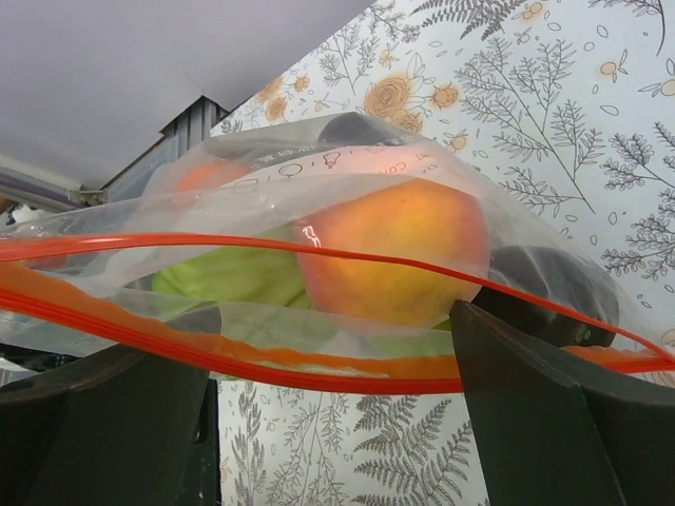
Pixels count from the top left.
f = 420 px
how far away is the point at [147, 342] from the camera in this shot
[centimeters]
About 9.7 centimeters.
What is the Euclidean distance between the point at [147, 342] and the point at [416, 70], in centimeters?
About 32.2 centimeters.
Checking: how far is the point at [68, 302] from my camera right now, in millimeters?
About 91 millimeters.
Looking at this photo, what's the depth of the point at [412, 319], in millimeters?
About 142 millimeters.
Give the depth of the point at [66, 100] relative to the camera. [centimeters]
About 50.6 centimeters.
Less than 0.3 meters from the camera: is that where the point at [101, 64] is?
Nope.
